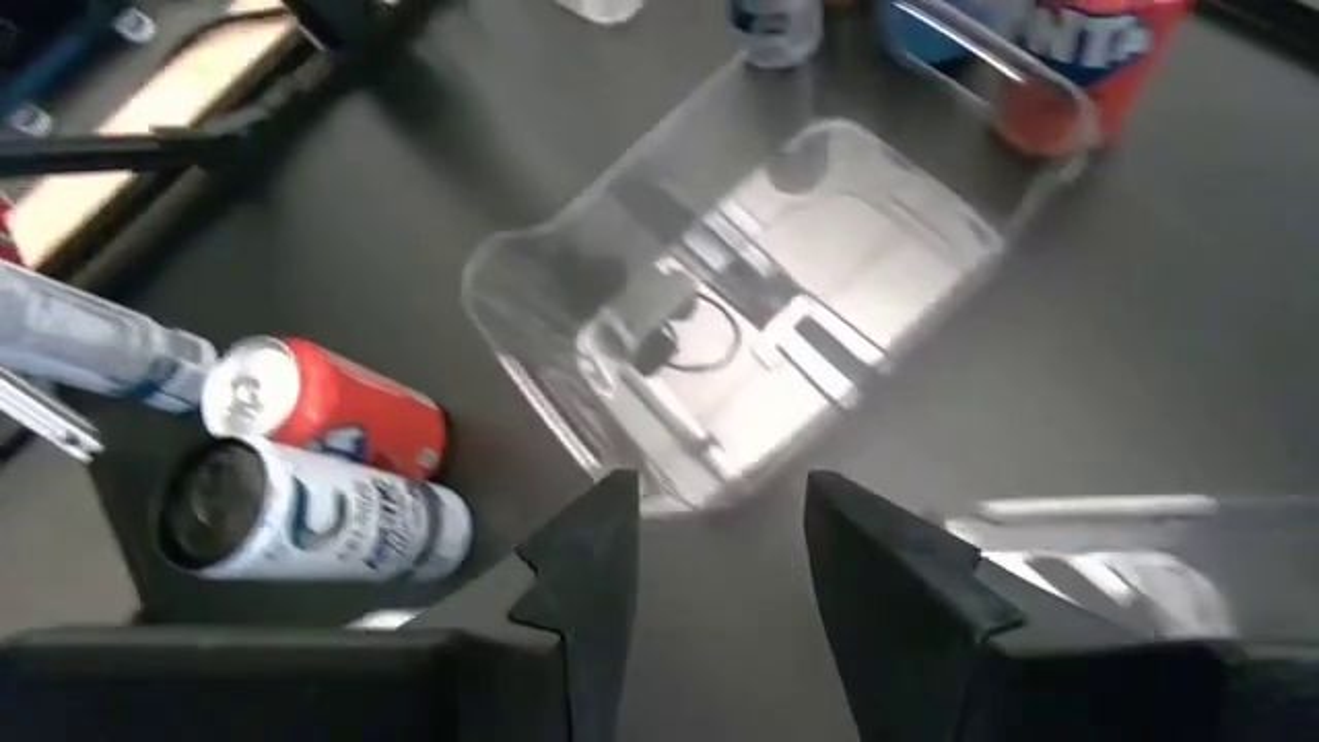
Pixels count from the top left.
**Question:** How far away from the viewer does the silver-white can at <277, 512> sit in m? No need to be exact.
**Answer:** 0.26 m

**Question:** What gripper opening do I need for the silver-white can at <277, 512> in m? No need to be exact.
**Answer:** 0.06 m

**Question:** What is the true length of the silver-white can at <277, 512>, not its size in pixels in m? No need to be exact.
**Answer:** 0.15 m

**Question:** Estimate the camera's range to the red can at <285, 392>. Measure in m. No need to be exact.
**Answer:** 0.31 m

